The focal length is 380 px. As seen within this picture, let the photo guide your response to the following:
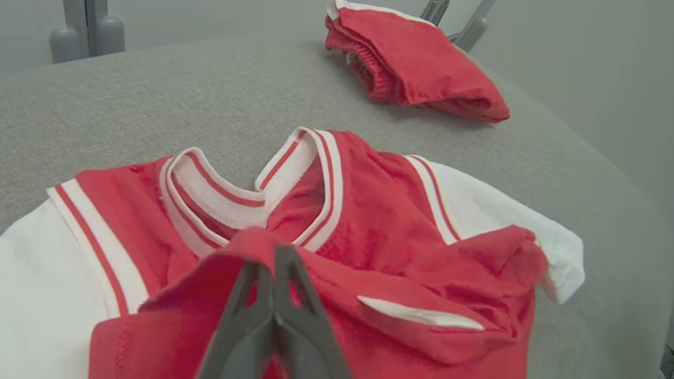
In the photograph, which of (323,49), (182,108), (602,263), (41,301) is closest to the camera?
(41,301)

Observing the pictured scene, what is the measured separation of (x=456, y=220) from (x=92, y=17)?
57.8cm

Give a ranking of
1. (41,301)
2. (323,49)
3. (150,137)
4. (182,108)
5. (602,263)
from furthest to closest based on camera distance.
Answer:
(323,49), (602,263), (182,108), (150,137), (41,301)

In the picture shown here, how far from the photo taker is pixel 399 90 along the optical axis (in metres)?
0.36

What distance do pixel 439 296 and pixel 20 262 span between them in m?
0.20

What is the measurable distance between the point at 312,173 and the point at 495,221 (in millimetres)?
132

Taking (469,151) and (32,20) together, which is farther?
(32,20)

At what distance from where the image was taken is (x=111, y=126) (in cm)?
24.2

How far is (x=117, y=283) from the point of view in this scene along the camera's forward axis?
164 millimetres

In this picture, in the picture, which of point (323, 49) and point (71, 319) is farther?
point (323, 49)

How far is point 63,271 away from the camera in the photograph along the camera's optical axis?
16.2 cm

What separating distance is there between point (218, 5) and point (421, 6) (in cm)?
69.6

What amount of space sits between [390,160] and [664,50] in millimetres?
1047

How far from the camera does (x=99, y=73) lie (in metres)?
0.28

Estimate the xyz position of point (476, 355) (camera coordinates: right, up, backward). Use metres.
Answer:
(0.067, -0.080, -0.188)

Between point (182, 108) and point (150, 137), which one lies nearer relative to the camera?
point (150, 137)

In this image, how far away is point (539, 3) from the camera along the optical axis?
1.08 m

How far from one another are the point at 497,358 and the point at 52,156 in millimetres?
276

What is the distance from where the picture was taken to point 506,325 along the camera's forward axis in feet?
0.66

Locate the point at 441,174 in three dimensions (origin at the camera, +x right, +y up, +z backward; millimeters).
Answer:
(72, 10, -284)

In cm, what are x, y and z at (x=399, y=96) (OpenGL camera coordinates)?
(5.4, 8.1, -36.2)

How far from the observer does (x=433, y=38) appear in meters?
0.42

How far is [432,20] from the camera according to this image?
123.3cm
